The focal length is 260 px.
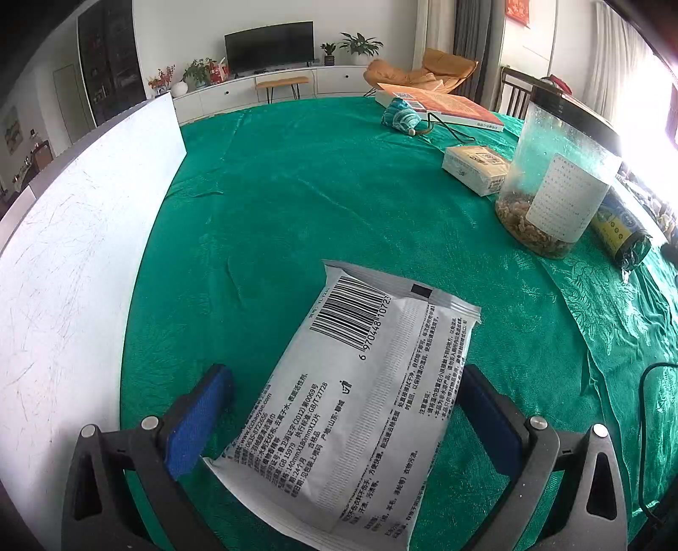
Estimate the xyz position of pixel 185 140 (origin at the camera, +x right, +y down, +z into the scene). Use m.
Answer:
(-0.253, -0.243, 0.325)

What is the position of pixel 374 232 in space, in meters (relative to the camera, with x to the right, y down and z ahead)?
(0.023, -0.037, 0.172)

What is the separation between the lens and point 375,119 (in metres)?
0.327

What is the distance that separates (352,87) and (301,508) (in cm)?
294.0

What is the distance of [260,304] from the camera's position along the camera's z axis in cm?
13.8

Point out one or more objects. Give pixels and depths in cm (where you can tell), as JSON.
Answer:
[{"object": "white soft packet", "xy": [360, 394], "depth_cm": 8.9}, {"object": "cord", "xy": [423, 131]}, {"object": "green tablecloth", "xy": [322, 204], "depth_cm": 19.2}, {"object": "white box wall", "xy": [76, 254]}, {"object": "black lid", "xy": [576, 114]}, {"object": "small cream box", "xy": [475, 170], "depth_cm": 19.3}]

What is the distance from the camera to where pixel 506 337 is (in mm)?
122

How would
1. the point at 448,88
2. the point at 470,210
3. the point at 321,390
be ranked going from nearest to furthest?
the point at 321,390, the point at 470,210, the point at 448,88

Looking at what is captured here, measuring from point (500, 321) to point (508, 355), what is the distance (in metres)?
0.021

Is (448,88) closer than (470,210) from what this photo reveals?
No

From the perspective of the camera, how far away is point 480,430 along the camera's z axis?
0.260ft

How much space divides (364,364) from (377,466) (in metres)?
0.039

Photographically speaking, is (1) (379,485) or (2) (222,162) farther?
(2) (222,162)

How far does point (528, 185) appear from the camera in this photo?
14.6cm

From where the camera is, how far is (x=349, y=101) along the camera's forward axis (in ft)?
1.311

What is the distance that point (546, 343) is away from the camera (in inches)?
4.62

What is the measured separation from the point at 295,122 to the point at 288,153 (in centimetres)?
11.8

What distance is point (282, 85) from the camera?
183.4cm
